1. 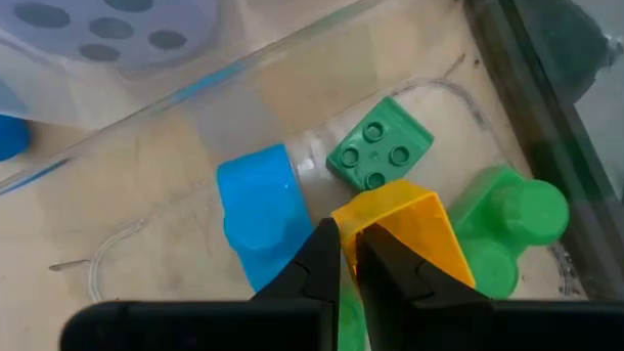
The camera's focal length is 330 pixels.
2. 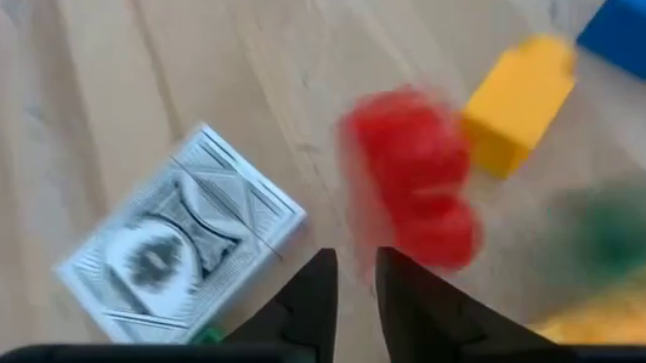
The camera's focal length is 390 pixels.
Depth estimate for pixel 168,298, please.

about 15.4 centimetres

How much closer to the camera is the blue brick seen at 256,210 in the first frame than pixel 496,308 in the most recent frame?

3.8 centimetres

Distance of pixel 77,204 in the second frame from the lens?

about 19.4 centimetres

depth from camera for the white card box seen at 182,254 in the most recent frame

about 16.0 centimetres

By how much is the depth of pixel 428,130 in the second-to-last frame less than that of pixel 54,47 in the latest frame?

5.4 centimetres

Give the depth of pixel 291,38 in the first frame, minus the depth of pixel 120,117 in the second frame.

-2.8 centimetres

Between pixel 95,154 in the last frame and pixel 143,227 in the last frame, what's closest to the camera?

pixel 143,227 in the last frame

